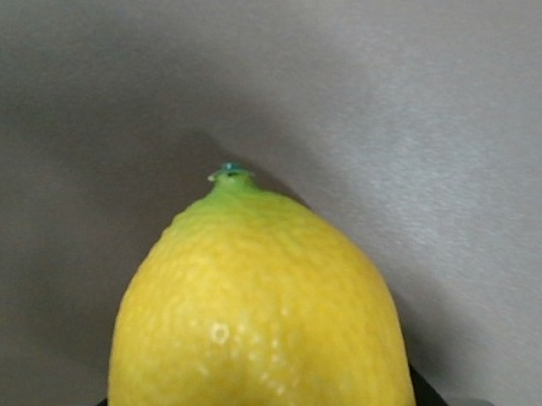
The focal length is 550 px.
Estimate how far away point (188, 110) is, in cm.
13.7
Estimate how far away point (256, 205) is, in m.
0.12
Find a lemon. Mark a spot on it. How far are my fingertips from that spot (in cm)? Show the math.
Where the fingertips would meet: pixel (285, 358), depth ≈ 16.4 cm
Lemon: pixel (259, 382), depth ≈ 9.1 cm
Ahead = object depth − fingertip depth = 9.1 − 16.4 = -7.3 cm
Right of the fingertips ≈ 0.0 cm
Down from the fingertips ≈ -2.3 cm
Total distance = √(ahead² + right² + down²) = √((-7.3)² + 0.0² + (-2.3)²) = 7.7 cm
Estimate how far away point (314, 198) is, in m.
0.14
